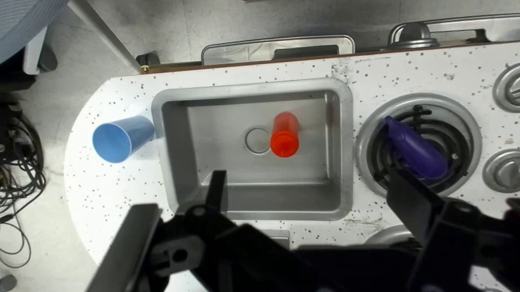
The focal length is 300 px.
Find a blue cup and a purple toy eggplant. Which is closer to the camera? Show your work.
Blue cup: pixel (120, 136), depth ≈ 33.8 cm
Purple toy eggplant: pixel (425, 159), depth ≈ 29.3 cm
Comparison: 29.3 < 33.8
Answer: purple toy eggplant
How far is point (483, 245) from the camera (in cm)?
11.2
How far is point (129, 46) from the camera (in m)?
0.933
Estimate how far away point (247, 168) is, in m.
0.432
